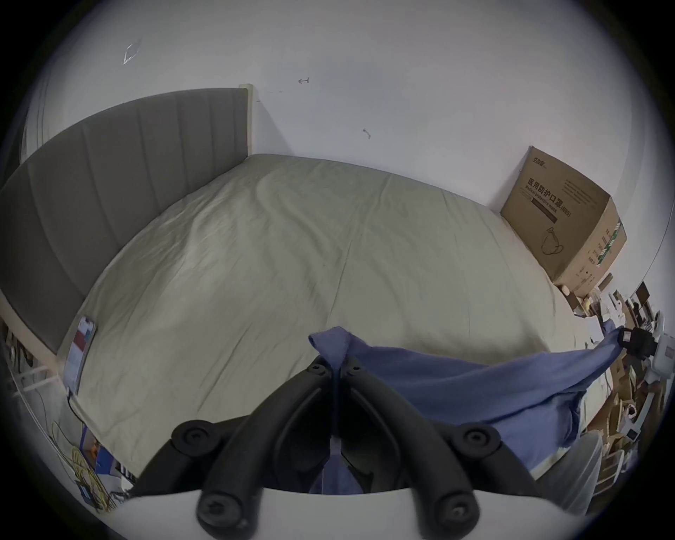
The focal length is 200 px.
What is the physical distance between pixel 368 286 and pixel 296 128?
0.911m

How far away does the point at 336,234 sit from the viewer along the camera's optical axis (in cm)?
44.4

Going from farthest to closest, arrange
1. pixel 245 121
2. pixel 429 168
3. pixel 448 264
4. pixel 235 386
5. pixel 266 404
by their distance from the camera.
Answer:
1. pixel 429 168
2. pixel 245 121
3. pixel 448 264
4. pixel 235 386
5. pixel 266 404

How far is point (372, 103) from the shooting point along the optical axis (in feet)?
2.301

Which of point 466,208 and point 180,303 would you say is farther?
point 466,208

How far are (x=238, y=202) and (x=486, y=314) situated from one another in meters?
0.670

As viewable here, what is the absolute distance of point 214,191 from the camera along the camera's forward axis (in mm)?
536

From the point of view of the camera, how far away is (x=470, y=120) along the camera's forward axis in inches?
25.71

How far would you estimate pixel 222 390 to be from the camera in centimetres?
19.0

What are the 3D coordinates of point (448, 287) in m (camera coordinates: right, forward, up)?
(0.234, 0.383, -0.036)

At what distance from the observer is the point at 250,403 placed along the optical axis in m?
0.188

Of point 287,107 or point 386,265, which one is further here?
point 287,107

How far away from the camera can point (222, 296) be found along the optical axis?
28.4cm

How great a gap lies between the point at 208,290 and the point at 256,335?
0.392 feet

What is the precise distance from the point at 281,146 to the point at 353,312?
97.4 centimetres

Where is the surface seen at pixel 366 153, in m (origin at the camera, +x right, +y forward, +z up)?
(0.145, 0.884, 0.590)

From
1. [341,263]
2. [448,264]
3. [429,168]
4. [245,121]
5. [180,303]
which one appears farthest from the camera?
[429,168]

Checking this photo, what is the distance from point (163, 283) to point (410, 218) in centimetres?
64.2

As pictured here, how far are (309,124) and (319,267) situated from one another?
84.0 cm

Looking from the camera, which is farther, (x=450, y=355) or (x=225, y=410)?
(x=450, y=355)

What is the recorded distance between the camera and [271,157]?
849mm

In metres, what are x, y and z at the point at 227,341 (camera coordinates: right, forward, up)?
(-0.151, 0.238, -0.097)

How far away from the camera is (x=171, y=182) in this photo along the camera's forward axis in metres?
0.425
